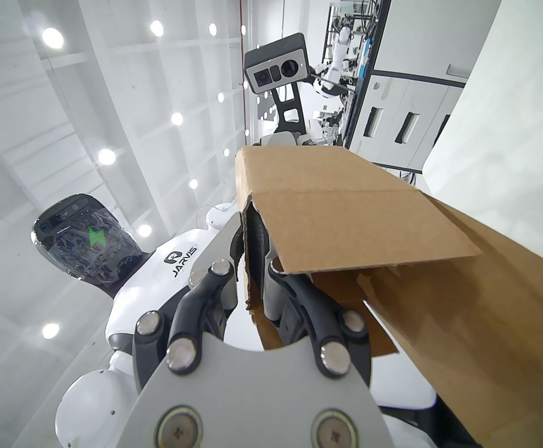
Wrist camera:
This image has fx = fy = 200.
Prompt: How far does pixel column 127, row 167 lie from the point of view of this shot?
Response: ~3.54 m

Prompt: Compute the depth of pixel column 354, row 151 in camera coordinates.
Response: ~0.92 m

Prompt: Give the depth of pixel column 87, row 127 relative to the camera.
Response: ~2.84 m

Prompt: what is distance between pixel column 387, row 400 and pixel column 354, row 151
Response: ~0.89 m

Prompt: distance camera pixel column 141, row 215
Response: ~3.92 m

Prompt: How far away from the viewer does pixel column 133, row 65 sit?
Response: ~3.10 m

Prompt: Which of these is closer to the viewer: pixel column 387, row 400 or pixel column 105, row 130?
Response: pixel column 387, row 400

